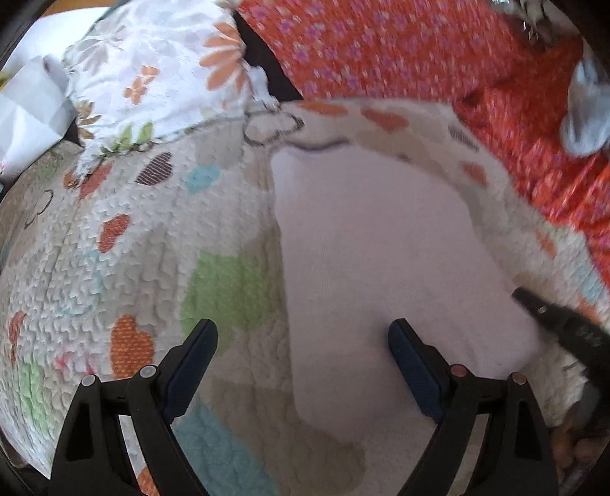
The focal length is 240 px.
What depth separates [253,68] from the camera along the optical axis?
354 mm

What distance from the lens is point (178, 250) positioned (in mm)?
208

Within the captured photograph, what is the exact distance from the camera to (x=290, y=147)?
289 millimetres

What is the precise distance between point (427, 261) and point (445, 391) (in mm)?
160

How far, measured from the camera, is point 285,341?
0.162 metres

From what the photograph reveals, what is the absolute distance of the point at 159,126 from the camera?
1.060 feet

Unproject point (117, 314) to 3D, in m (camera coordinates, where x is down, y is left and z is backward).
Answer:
(0.063, 0.180, -0.169)

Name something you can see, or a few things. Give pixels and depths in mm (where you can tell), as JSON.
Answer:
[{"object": "pale pink fleece garment", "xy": [383, 259], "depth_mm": 201}, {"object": "heart-patterned quilt", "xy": [113, 236], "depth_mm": 233}, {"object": "grey cloth", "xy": [588, 117]}]

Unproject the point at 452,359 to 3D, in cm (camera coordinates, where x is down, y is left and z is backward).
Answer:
(8.8, -11.7, -14.7)

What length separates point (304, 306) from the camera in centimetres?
17.7

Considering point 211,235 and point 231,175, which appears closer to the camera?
point 211,235

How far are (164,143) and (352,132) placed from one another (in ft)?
1.050

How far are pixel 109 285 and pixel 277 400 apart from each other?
0.207 meters

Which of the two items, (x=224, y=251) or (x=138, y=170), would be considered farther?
(x=138, y=170)

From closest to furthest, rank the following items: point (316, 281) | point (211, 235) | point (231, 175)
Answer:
point (316, 281) < point (211, 235) < point (231, 175)

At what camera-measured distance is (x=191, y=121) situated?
34.3cm

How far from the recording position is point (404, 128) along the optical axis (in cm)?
35.1

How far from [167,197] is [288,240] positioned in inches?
6.95
